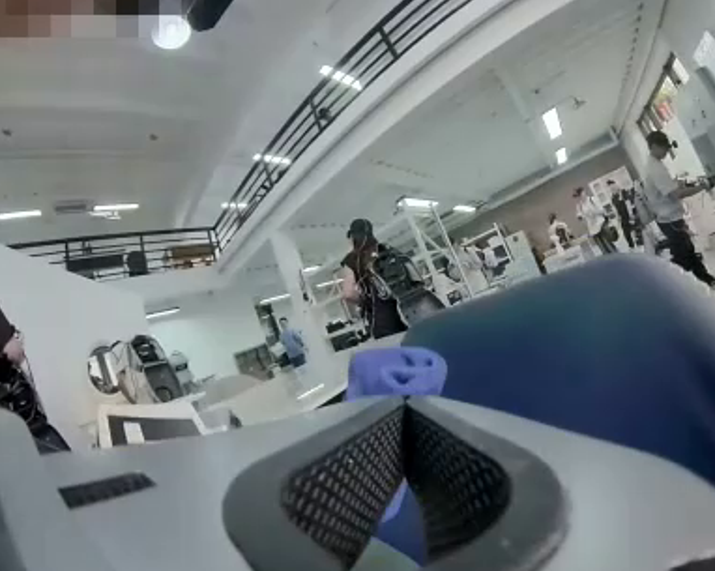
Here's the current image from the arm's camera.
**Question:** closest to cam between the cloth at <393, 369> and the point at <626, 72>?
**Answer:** the cloth at <393, 369>

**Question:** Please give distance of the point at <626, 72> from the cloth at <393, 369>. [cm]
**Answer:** about 562.8 centimetres

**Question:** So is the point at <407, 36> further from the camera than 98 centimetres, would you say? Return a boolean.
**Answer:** true

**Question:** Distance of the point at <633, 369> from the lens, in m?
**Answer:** about 0.129 metres

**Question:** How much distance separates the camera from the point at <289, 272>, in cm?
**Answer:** about 412.5 centimetres

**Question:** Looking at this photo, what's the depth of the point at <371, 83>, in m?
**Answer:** about 2.608 metres

